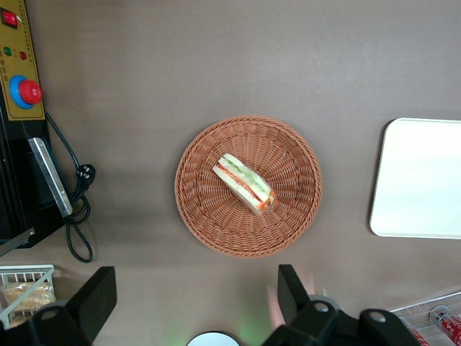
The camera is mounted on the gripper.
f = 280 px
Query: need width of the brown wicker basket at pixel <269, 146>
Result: Somewhere near 29.2 centimetres.
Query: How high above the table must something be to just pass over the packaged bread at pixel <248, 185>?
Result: It reaches 13.2 centimetres.
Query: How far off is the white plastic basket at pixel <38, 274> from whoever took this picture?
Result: 65.0 centimetres or so.
